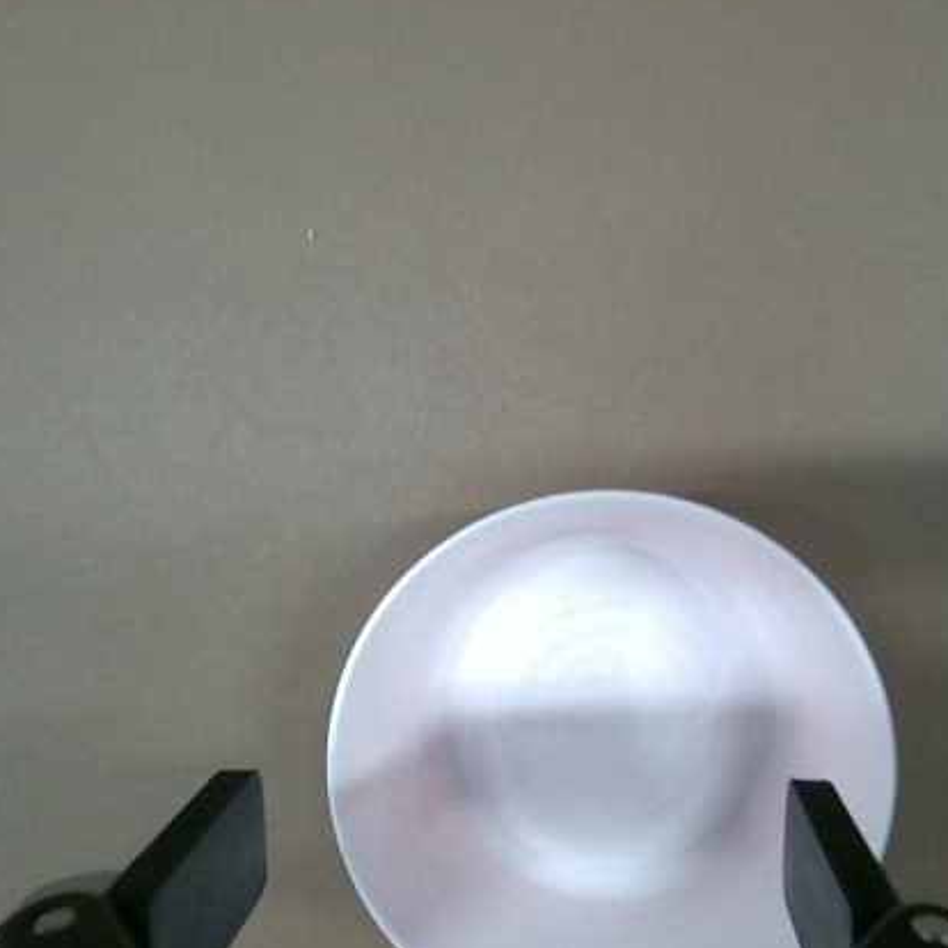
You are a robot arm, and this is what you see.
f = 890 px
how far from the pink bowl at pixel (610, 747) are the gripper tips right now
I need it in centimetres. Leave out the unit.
6.8

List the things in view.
A pale, shiny round bowl sits on a grey-brown surface, with two dark gripper fingers at the bottom edge.

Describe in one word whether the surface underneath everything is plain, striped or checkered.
Plain

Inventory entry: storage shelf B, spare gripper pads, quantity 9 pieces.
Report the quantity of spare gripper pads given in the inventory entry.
The entry lists 9 pieces.

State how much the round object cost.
Can't tell from the photo.

